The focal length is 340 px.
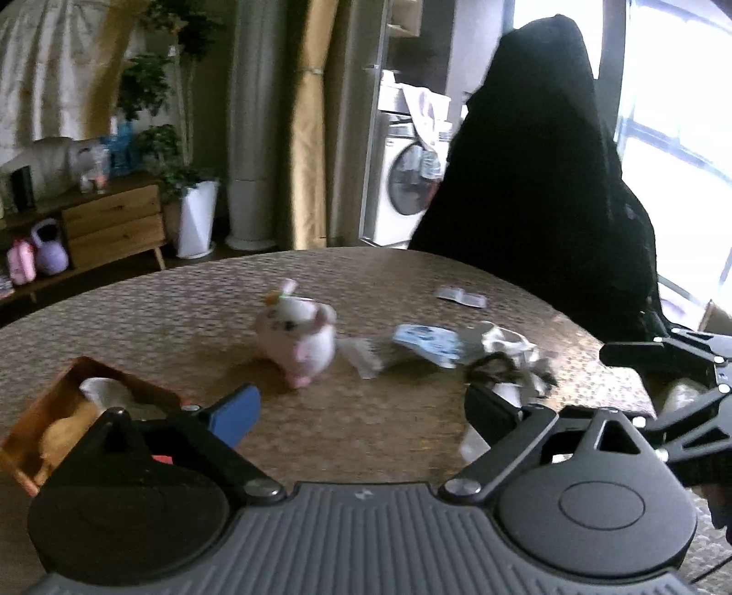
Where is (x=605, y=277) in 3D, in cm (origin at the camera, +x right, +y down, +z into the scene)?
(61.6, -7.0, 71.5)

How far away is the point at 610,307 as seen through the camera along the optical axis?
2.373ft

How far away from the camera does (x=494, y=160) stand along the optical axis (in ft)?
2.554

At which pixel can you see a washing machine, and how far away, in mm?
(406, 182), 1987 mm

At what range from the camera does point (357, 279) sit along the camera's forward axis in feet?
2.143

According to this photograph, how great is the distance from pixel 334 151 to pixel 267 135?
0.351 metres

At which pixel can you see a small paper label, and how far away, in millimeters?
(460, 295), 634 millimeters

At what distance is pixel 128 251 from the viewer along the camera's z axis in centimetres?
135.5

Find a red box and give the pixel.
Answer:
(41,430)

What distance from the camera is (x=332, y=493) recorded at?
0.192 ft

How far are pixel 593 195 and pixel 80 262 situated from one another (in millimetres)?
1944

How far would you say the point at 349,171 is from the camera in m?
1.657

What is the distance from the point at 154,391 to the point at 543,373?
470mm

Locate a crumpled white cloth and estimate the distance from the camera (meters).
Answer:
(503,341), 0.475 meters

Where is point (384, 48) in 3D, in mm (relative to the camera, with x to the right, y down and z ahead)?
(98, -1216, 1295)

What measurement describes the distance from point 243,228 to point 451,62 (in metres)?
1.733

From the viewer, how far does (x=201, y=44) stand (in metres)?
1.162

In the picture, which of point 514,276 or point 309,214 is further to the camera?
point 309,214

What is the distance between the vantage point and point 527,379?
15.95 inches

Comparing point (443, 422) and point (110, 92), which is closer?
point (443, 422)
